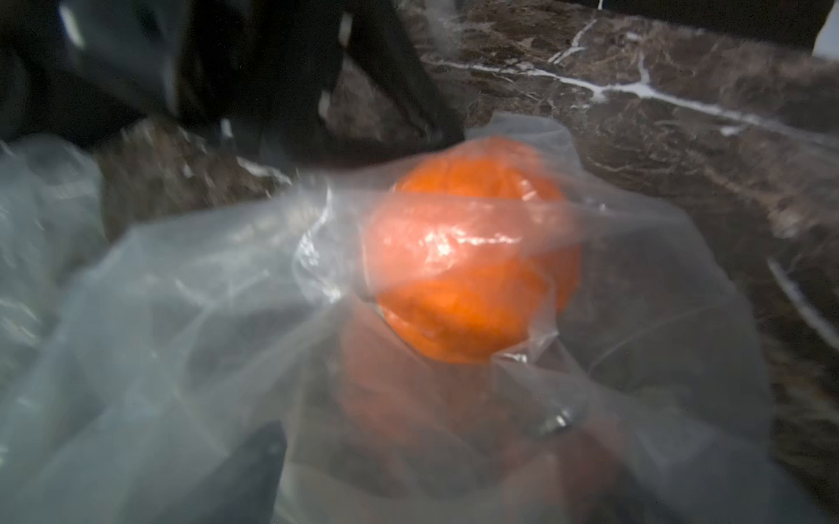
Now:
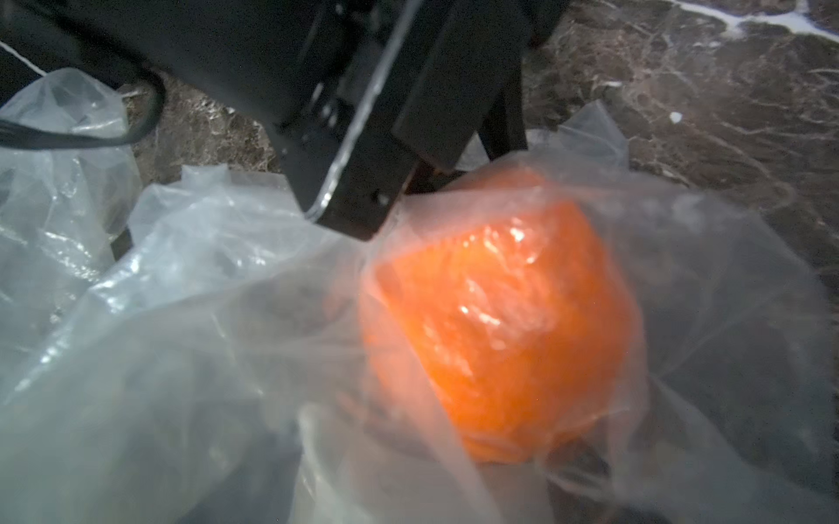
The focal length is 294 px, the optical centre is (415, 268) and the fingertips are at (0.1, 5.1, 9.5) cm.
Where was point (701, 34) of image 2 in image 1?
[575, 99]
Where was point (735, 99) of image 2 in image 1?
[603, 145]
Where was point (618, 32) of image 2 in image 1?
[515, 99]
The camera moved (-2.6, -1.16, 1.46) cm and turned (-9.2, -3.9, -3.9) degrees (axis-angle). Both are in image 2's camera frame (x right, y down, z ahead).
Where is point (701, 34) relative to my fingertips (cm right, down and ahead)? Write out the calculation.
In image 1: (575, 99)
Lens distortion: small
With the camera's turn undone = (575, 99) rotated by (9.2, 3.9, 3.9) degrees = (638, 34)
Shift in x = 638 - 701 = -63 px
Pixels from centre = 638 - 415 = 223 px
Depth = (focal length * move right - pixels from centre * move ahead) / shift = (294 * (-2.6) - 223 * 1.46) / (-63) = (-764.4 - 325.58) / (-63) = -1089.98 / (-63) = 17.3 cm
Right of the camera ~ 16.8 cm
Down from the camera ~ -12.9 cm
From the fingertips = (right, down, depth) - fingertips = (16.8, -12.9, 17.3) - (0.1, 5.1, 9.5) = (16.7, -18.0, 7.8) cm
Between the fingers? no
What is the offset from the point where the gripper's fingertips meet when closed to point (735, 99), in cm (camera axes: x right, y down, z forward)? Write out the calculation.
In image 1: (603, 145)
Lens distortion: small
With the camera's turn undone = (603, 145) rotated by (9.2, 3.9, 3.9) degrees = (662, 93)
Shift in x = 662 - 735 = -73 px
Pixels from centre = 662 - 415 = 247 px
Depth = (focal length * move right - pixels from centre * move ahead) / shift = (294 * (-2.6) - 247 * 1.46) / (-73) = (-764.4 - 360.62) / (-73) = -1125.02 / (-73) = 15.4 cm
Right of the camera ~ 16.8 cm
Down from the camera ~ -8.4 cm
From the fingertips = (right, down, depth) - fingertips = (16.8, -8.4, 15.4) - (0.1, 5.1, 9.5) = (16.7, -13.5, 5.9) cm
Between the fingers? no
